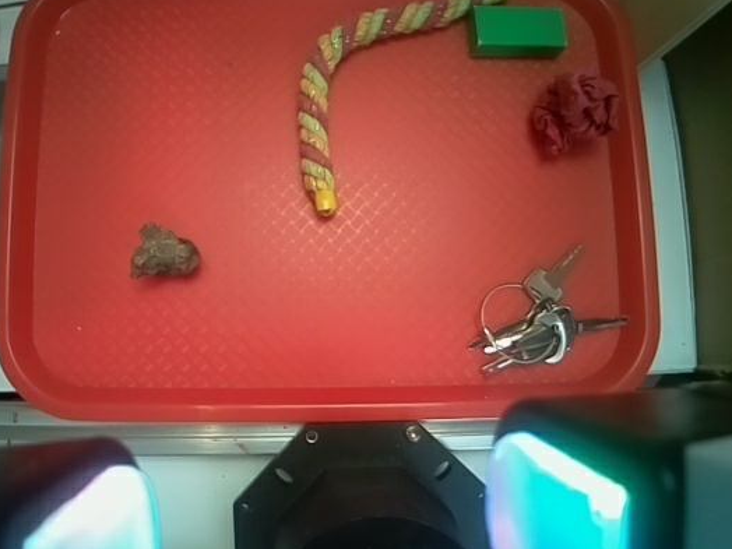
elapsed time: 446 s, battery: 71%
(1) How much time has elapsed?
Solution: 446 s
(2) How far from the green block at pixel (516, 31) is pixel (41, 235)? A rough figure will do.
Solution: 13 inches
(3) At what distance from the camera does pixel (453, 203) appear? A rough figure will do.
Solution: 12 inches
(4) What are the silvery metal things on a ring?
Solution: A bunch of keys.
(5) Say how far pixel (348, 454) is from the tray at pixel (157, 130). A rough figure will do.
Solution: 9 inches
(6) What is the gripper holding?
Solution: The gripper isn't holding or touching anything.
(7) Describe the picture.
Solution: A red tray seen from above holds a twisted multicoloured rope, a green block, a crumpled dark red ball, a bunch of keys and a small brown lump, with gripper parts along the bottom edge.
